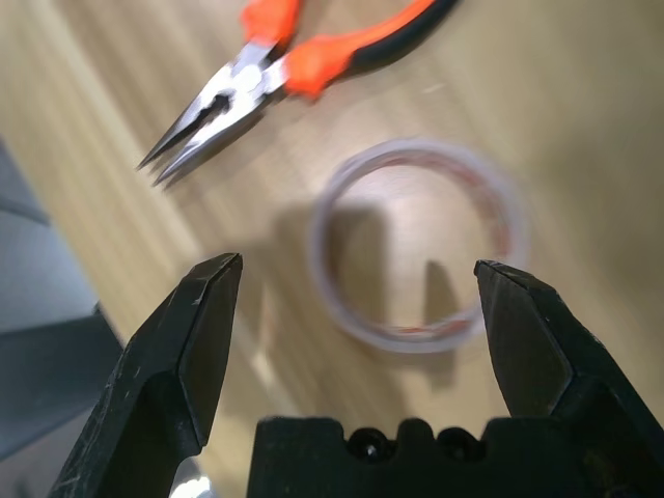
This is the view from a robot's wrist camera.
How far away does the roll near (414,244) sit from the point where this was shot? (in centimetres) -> 18.5
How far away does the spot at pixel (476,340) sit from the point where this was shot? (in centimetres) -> 18.6
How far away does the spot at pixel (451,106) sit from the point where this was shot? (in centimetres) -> 18.3
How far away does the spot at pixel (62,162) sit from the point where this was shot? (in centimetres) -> 18.5
